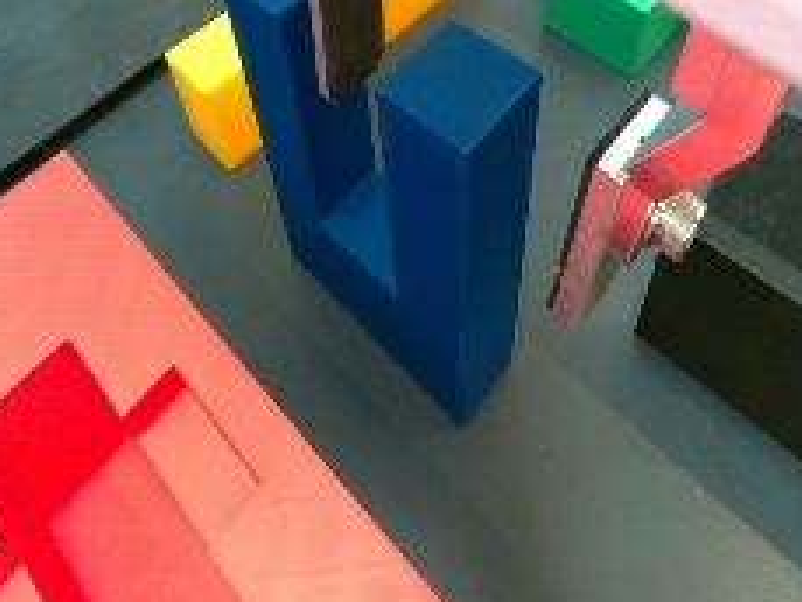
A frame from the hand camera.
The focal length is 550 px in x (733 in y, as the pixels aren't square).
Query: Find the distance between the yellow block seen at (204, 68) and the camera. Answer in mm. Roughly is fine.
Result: The depth is 255 mm.
